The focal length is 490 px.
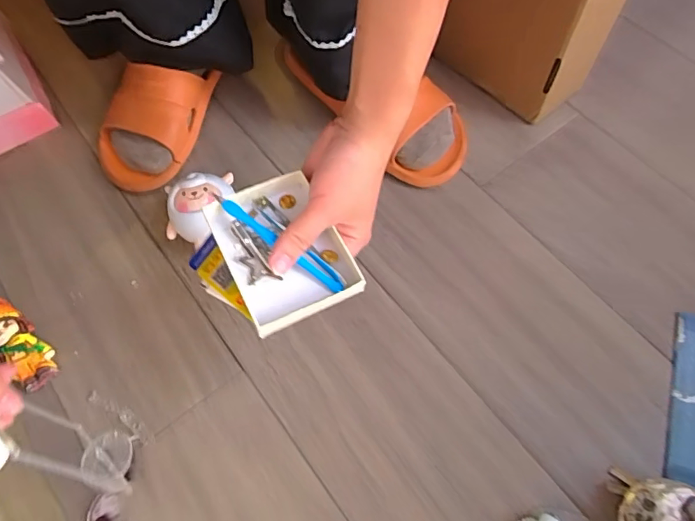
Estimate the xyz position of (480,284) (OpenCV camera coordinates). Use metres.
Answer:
(0.125, 0.023, 0.461)

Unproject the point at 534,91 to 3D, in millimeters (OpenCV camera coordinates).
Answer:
(188, -169, 502)

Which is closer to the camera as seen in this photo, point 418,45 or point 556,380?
point 418,45

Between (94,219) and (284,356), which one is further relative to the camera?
(94,219)

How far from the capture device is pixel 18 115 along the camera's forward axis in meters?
0.53

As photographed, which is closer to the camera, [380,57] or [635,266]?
[380,57]

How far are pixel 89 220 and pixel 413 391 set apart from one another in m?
0.37

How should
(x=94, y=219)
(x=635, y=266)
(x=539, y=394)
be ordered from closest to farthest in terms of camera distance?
1. (x=539, y=394)
2. (x=635, y=266)
3. (x=94, y=219)

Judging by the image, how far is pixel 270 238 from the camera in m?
0.31

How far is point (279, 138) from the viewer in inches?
21.56

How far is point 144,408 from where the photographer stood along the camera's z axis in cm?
42.3

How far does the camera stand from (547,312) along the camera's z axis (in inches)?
17.58

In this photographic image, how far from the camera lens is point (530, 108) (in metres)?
0.52

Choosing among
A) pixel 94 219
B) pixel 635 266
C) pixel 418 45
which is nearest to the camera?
pixel 418 45

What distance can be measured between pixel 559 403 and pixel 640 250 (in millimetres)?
173

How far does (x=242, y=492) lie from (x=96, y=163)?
1.273 ft

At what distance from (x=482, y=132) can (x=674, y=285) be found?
0.23 metres

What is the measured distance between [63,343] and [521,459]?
419mm

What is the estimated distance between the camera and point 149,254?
490mm

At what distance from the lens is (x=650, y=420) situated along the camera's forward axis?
402 mm

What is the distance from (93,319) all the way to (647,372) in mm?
503

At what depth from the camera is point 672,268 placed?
1.487ft

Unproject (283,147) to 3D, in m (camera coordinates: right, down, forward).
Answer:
(-0.070, -0.123, 0.542)
